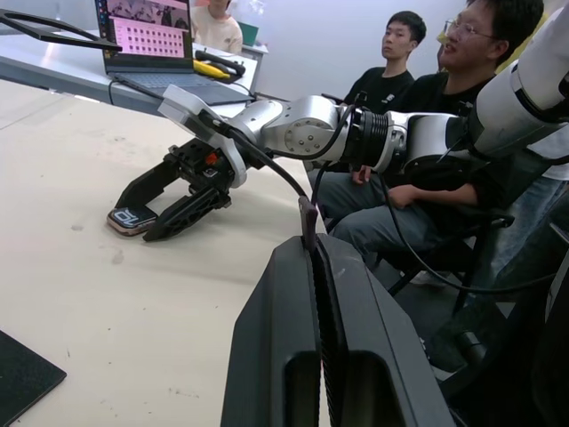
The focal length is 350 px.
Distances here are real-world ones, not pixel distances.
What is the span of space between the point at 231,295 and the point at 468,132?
0.269 metres

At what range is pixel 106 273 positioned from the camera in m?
0.266

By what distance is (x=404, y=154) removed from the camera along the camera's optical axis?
0.368m

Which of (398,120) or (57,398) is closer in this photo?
(57,398)

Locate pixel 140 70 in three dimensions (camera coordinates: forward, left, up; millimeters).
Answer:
(899, 367, 368)

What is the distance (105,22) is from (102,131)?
0.476m

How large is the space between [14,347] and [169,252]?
0.423 ft

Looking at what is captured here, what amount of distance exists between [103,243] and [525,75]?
370 mm

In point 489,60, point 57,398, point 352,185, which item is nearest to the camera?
point 57,398

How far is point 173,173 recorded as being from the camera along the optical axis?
0.353m

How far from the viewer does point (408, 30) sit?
4.624 ft

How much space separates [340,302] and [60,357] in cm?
20.6

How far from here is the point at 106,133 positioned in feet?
1.589

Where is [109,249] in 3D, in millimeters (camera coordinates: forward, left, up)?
(290, 144, -31)

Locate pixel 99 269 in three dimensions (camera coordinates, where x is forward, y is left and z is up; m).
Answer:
(0.268, 0.141, -0.044)

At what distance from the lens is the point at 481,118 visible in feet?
1.031

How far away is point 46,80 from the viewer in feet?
2.648

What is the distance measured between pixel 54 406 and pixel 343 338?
0.626 ft

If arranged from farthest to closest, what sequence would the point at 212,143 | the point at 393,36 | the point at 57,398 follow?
1. the point at 393,36
2. the point at 212,143
3. the point at 57,398

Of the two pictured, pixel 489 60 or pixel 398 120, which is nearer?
pixel 398 120

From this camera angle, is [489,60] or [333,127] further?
[489,60]

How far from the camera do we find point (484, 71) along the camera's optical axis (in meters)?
0.922

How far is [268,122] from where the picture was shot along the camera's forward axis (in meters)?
0.380
